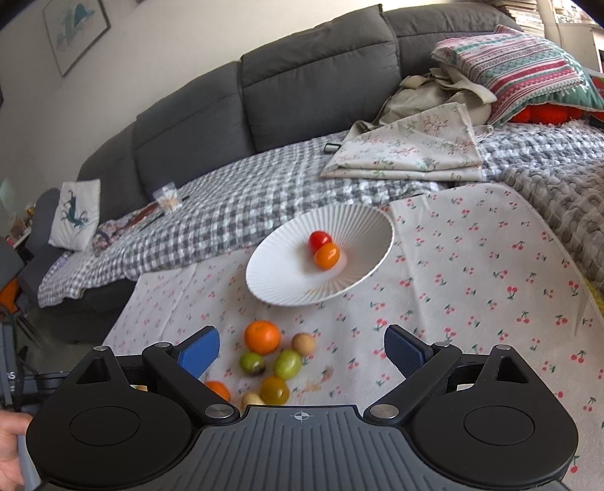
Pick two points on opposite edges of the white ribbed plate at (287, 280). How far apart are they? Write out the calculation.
Actual size ≈ 21.8 cm
Edge pixels: (247, 285), (393, 224)
Size in pixels = sqrt((393 - 247)^2 + (285 - 224)^2) = 158 px
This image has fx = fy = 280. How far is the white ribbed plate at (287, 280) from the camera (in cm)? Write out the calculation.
Distance = focal length * actual size / size in pixels = 280 * 21.8 / 158 = 38.6 cm
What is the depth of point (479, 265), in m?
0.297
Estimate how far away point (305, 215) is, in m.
0.484
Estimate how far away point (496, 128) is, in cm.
46.7
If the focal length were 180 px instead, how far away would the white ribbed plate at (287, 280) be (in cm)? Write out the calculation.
Distance = focal length * actual size / size in pixels = 180 * 21.8 / 158 = 24.8 cm
